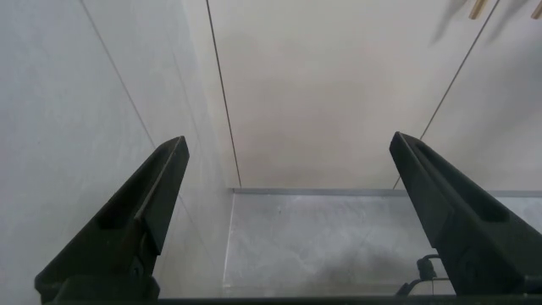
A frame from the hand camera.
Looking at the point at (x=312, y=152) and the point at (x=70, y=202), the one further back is the point at (x=312, y=152).
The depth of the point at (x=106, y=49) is 7.5 inches.
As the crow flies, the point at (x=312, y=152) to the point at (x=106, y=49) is 18.2 inches.
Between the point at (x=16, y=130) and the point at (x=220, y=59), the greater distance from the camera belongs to the point at (x=220, y=59).
